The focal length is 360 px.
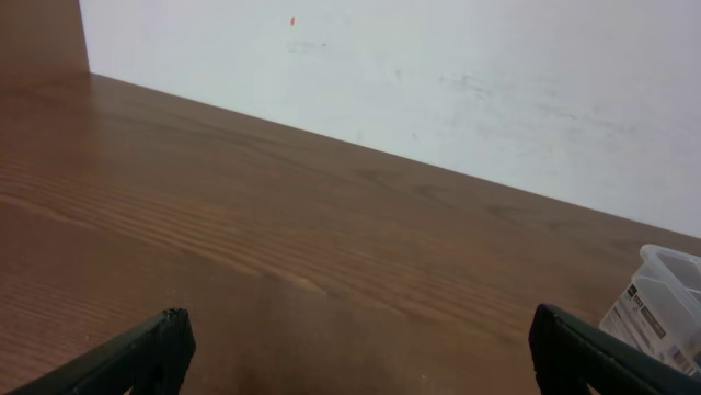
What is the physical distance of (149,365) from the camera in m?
0.08

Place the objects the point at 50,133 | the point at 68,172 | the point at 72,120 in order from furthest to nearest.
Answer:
the point at 72,120
the point at 50,133
the point at 68,172

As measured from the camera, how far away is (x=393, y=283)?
35.0 centimetres

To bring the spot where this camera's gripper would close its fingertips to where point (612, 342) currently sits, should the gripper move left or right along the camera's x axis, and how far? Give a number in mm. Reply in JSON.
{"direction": "right", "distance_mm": 52}

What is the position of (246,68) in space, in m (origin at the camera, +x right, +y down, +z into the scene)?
(-0.172, -0.211, 0.578)

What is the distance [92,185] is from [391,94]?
0.41 meters

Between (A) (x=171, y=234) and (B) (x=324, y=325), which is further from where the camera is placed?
(A) (x=171, y=234)

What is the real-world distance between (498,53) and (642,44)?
18.5 centimetres

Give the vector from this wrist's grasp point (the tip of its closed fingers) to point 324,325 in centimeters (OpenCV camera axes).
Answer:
(-2.2, 7.0, 19.6)

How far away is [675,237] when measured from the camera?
23.23 inches

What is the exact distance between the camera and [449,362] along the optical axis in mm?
287

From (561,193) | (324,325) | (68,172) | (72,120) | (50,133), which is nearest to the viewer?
(324,325)

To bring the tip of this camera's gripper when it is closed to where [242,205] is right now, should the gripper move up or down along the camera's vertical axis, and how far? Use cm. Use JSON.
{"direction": "up", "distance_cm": 2.5}

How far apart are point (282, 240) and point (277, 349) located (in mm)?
126

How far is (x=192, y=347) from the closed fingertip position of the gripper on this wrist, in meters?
0.04

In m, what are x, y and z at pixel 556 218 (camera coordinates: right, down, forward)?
(0.319, 0.032, 0.551)

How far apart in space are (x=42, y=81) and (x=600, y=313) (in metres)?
0.84

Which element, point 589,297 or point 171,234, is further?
point 589,297

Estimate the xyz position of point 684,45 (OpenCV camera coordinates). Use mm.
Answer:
(443, -204, 472)

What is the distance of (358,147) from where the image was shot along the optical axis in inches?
23.97

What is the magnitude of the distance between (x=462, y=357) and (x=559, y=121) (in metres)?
0.42

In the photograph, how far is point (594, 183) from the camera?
585 mm

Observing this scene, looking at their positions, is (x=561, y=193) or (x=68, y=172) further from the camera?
(x=561, y=193)

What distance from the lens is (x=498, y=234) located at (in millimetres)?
473

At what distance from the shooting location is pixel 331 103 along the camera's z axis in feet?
1.92

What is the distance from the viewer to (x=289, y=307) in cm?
29.8

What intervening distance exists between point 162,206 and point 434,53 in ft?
1.37
